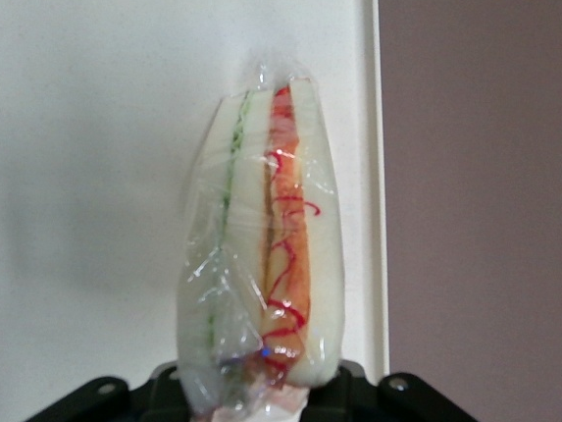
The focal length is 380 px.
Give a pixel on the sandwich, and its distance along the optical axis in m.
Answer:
(262, 258), 0.126 m

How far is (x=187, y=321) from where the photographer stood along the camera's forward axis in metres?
0.12

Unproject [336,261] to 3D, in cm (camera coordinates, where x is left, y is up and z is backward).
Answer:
(-1.9, -1.7, -13.1)

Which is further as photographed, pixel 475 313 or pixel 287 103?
pixel 475 313

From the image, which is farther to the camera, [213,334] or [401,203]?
[401,203]

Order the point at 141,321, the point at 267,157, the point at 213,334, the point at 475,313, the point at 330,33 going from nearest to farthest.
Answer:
1. the point at 213,334
2. the point at 267,157
3. the point at 141,321
4. the point at 330,33
5. the point at 475,313

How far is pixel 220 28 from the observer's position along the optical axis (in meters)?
0.20

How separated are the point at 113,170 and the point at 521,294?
0.26m

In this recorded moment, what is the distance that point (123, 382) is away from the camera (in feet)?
0.35

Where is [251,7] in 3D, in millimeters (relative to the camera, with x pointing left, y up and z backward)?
(16, 112, -206)

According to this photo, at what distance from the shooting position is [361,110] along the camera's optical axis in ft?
0.72

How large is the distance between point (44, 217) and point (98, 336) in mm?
65

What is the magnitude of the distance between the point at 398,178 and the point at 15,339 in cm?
21.9

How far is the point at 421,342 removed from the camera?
0.23 metres

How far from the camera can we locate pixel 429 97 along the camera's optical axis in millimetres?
230

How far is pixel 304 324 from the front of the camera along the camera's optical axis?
0.12 meters

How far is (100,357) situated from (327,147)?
152 millimetres

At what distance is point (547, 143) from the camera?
0.25 meters
